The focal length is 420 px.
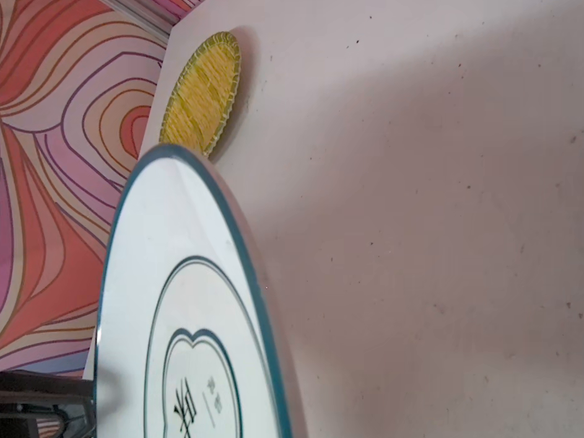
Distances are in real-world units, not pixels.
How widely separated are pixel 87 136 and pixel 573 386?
72.4 centimetres

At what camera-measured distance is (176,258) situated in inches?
6.71

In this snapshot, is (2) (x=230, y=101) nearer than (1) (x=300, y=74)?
No

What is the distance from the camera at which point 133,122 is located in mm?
748

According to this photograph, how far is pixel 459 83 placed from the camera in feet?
0.879

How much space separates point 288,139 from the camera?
0.394m

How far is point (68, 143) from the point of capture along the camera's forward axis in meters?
0.685

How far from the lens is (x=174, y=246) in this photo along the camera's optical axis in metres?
0.169

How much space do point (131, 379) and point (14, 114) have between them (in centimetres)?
58.8

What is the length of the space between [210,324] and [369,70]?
252 mm

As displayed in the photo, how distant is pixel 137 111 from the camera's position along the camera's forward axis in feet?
2.474

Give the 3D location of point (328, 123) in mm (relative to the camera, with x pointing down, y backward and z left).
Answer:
(-74, -355, -31)

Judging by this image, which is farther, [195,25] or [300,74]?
[195,25]

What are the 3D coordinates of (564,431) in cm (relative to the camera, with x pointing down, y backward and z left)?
(8.6, -17.2, -11.9)

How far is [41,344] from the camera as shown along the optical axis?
2.110 feet

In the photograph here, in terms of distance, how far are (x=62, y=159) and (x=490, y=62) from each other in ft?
2.102

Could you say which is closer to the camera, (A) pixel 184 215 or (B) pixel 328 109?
(A) pixel 184 215

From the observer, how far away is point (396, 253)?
0.870 ft

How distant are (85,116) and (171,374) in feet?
2.075

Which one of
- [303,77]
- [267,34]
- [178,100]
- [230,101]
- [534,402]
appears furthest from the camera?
[178,100]

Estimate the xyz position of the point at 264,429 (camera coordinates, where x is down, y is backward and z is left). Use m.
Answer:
(0.057, -0.117, 0.008)

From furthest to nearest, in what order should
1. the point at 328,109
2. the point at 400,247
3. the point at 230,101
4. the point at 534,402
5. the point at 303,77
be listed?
the point at 230,101, the point at 303,77, the point at 328,109, the point at 400,247, the point at 534,402

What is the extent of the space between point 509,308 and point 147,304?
17.8 cm
